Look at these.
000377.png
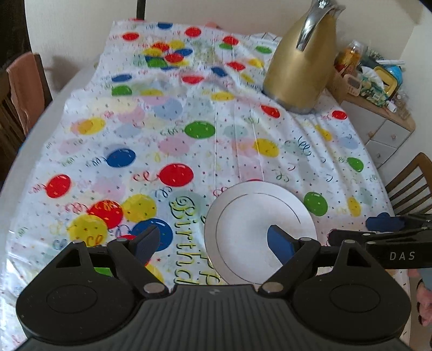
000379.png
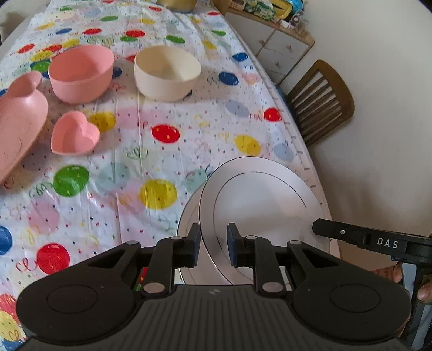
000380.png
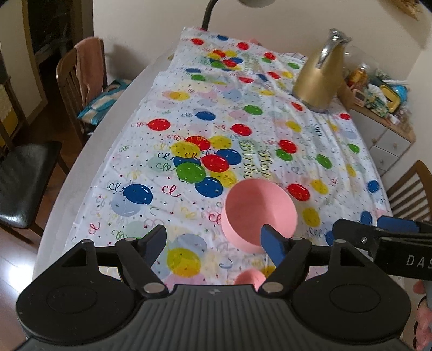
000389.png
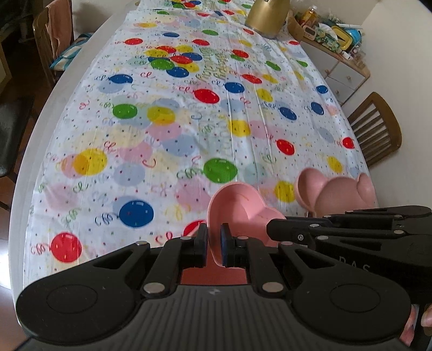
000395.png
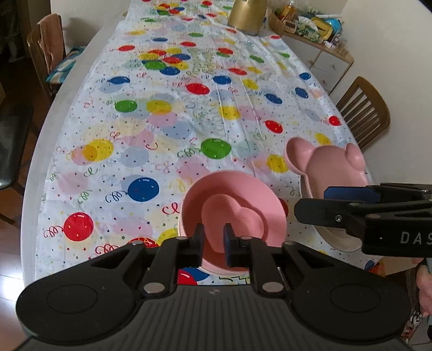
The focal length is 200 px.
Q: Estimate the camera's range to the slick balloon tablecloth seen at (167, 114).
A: 360 millimetres.
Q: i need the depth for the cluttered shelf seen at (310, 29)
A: 795 millimetres.
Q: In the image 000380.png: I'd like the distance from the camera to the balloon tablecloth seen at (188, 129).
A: 431 millimetres.
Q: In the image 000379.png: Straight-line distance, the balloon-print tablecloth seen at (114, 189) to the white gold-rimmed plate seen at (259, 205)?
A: 175 millimetres.
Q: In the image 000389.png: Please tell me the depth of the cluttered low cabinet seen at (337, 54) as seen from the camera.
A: 827 millimetres.
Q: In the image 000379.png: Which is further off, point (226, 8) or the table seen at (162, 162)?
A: Point (226, 8).
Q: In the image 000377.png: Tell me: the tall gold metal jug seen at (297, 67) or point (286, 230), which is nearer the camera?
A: Point (286, 230).
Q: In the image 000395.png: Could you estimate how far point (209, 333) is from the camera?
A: 42 millimetres.
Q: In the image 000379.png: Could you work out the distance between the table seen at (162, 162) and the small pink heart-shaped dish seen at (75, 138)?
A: 136 millimetres.
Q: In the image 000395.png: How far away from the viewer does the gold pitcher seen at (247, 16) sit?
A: 600 millimetres.
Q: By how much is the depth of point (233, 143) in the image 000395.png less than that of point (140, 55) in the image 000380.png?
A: 525 millimetres.
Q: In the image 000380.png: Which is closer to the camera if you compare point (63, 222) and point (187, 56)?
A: Point (63, 222).
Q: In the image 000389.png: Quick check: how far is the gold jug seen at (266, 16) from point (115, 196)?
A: 766 millimetres.
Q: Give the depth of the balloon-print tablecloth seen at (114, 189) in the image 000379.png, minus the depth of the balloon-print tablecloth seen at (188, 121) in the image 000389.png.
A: -106 millimetres.
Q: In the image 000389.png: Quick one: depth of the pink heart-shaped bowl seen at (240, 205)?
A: 174 millimetres.
